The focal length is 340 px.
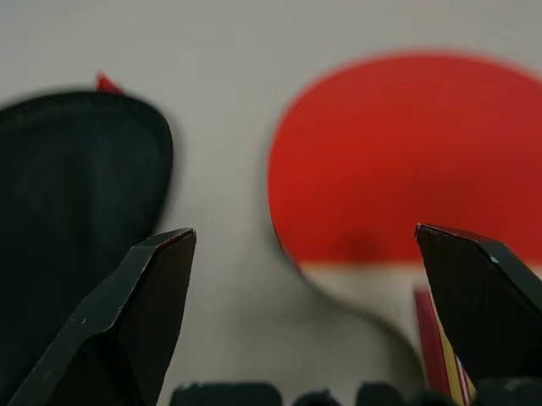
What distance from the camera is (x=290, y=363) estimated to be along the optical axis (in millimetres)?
132

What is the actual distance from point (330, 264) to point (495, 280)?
70 mm

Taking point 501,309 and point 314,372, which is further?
point 314,372

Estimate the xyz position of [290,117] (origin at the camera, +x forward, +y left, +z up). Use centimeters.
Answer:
(18.4, -1.3, 4.7)

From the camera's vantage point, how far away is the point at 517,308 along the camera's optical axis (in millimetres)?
62

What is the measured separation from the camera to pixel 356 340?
132 mm

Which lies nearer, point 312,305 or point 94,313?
point 94,313

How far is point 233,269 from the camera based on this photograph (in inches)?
6.14

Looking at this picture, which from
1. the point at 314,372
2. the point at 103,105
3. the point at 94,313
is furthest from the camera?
the point at 103,105

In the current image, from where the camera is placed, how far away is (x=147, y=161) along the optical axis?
0.623 feet

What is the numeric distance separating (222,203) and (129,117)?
0.091 meters

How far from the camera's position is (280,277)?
5.97 inches

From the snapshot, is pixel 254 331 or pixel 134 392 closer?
pixel 134 392

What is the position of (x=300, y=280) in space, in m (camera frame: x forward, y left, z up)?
(0.149, -0.015, -0.034)

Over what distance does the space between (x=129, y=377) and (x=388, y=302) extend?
9.4 cm

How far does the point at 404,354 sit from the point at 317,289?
4.1cm

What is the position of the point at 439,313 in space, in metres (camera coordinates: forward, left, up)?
(0.092, -0.048, -0.031)

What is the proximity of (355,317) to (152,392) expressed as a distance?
90mm

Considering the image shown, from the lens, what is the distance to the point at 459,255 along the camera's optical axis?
8.1 centimetres

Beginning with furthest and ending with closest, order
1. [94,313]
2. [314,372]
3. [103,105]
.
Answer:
[103,105] > [314,372] > [94,313]

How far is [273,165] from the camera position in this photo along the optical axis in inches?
6.56

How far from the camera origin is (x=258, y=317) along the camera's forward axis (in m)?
0.143

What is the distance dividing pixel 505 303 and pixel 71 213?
193mm
